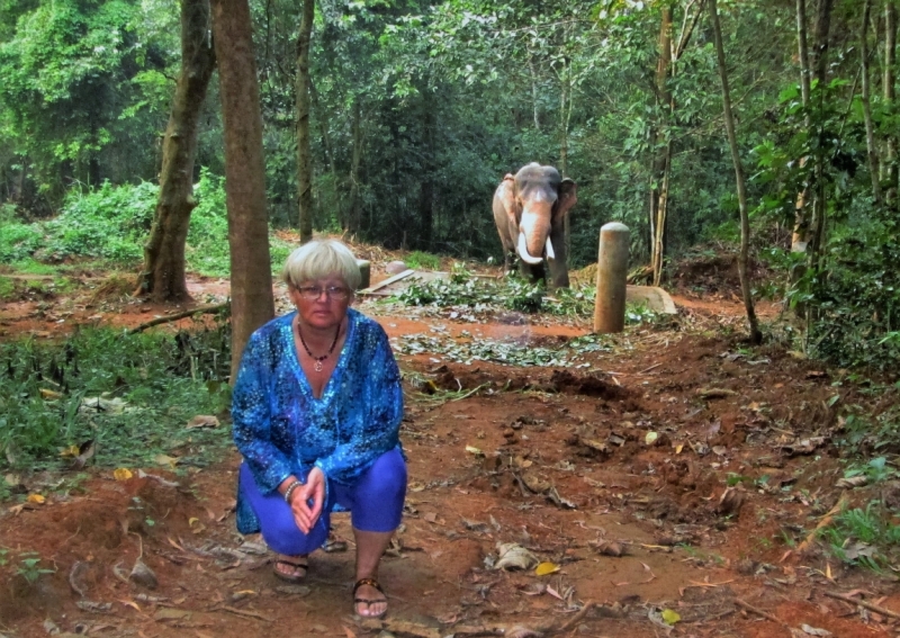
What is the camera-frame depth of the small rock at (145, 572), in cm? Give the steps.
Opposite edges: (133, 564), (156, 587)
Actual span across the line of sight ≈ 11.3 cm
Span in pixels = √((156 - 133)² + (587 - 564)²) = 33 px
Focal length ≈ 860 px
Distance = focal length · actual span / span in pixels = 860 · 11.3 / 33 = 294.5 cm
